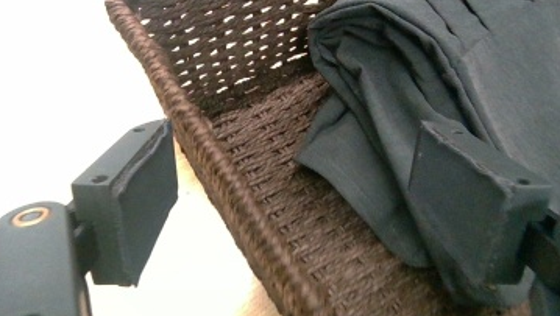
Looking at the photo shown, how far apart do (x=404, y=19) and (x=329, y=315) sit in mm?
151

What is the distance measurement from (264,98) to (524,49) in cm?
18.4

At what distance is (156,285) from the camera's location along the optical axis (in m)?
0.221

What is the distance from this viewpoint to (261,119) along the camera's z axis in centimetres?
26.6

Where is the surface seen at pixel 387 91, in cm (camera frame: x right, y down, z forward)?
(6.3, -4.0, 20.0)

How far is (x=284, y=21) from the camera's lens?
0.805 ft

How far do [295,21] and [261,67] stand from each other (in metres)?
0.045

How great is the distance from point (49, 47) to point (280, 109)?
225 mm

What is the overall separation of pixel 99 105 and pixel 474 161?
0.927ft

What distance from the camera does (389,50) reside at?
7.81 inches

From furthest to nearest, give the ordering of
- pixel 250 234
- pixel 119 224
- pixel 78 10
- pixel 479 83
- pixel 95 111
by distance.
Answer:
pixel 78 10 > pixel 95 111 > pixel 479 83 > pixel 250 234 > pixel 119 224

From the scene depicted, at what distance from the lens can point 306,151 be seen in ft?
0.730

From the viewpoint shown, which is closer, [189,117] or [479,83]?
[189,117]

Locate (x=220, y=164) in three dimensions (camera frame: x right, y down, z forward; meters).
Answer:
(-0.022, 0.002, 0.123)

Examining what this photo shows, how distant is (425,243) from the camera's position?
19.3cm

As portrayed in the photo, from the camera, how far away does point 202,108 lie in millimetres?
264

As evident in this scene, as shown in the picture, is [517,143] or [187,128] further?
[517,143]

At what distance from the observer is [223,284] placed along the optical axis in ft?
0.729

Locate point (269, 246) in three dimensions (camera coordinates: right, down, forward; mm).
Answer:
(-4, 29, 112)

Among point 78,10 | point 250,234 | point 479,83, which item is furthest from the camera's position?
point 78,10

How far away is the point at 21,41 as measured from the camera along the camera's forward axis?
0.305 m

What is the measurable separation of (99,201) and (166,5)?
0.495 feet
